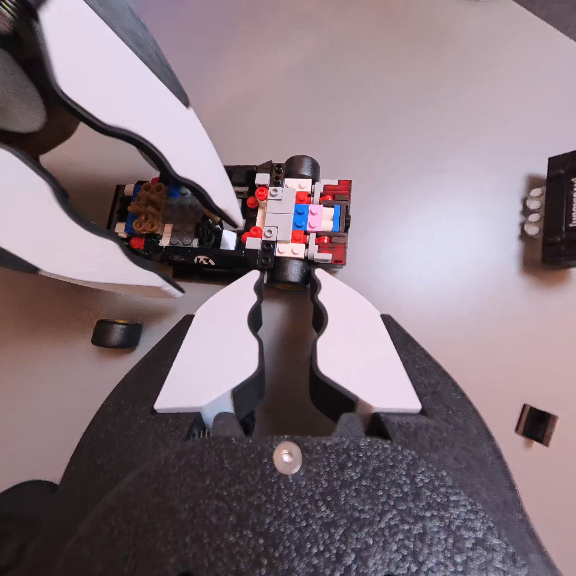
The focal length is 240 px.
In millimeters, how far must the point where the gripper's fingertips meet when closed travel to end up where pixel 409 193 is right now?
96

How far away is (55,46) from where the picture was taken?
0.072 metres

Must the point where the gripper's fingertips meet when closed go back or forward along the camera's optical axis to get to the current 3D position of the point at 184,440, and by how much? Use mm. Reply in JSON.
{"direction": "back", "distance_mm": 88}

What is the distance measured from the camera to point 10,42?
0.246 ft

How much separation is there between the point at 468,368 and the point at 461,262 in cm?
6.1

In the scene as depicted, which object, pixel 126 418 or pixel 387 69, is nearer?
pixel 126 418

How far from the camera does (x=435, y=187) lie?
0.156 metres

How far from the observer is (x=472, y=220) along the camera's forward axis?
5.88 inches

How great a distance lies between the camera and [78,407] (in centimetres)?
15.6

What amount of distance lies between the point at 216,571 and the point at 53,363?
7.65 inches

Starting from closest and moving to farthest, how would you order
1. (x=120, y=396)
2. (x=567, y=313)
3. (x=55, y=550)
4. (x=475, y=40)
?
(x=55, y=550) < (x=120, y=396) < (x=567, y=313) < (x=475, y=40)

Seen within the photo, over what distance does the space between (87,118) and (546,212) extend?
220mm

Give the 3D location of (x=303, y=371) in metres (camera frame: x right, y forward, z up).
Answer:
(0.009, 0.145, -0.050)

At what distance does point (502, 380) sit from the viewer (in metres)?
0.132

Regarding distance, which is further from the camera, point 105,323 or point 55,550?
point 105,323

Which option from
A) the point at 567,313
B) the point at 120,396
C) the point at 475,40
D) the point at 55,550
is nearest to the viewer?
the point at 55,550

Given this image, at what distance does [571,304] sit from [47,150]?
28.3cm

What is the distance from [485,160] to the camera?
6.12 inches

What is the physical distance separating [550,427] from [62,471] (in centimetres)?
27.3

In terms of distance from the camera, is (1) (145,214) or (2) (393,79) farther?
(2) (393,79)

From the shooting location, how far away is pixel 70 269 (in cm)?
9.4

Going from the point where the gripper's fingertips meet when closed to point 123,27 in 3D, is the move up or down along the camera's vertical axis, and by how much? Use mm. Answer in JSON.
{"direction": "up", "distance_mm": 77}

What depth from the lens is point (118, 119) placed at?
0.281ft

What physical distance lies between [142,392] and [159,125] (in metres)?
0.095

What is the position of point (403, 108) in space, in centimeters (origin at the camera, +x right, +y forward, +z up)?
(8.1, 16.9, 12.5)

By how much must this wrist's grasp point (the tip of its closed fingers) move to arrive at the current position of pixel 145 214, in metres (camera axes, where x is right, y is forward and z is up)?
(-0.086, 0.001, 0.036)

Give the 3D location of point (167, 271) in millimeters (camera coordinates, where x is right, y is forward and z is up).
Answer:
(-83, 167, 11)
